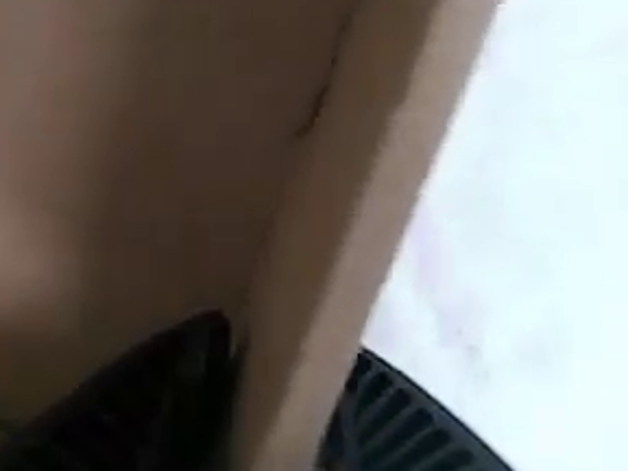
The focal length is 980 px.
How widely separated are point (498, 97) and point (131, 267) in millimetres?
57

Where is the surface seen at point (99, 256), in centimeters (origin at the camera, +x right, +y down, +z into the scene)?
(-3.1, 0.3, 14.0)

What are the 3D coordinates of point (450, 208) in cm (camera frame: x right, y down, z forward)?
(2.0, -0.4, 14.1)

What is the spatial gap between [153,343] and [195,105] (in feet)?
0.106

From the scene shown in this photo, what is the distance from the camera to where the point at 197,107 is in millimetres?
132

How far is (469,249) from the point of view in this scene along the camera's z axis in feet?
0.468

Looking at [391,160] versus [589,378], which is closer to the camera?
[391,160]

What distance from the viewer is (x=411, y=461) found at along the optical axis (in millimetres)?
107

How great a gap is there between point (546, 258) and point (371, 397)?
0.132 ft

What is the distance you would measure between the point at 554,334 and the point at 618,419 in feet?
0.058

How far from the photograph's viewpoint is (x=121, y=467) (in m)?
0.104

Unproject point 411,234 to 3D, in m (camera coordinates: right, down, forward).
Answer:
(0.014, 0.000, 0.143)

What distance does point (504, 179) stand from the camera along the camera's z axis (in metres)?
0.139

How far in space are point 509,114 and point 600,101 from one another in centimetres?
1.2

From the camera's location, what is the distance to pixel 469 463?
0.106m

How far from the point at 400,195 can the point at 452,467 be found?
0.036 meters

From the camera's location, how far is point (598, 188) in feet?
0.458

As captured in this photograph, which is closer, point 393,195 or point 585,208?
point 393,195

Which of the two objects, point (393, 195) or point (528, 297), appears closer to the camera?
point (393, 195)

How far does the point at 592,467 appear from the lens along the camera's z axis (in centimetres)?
15.3

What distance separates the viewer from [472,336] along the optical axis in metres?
0.147
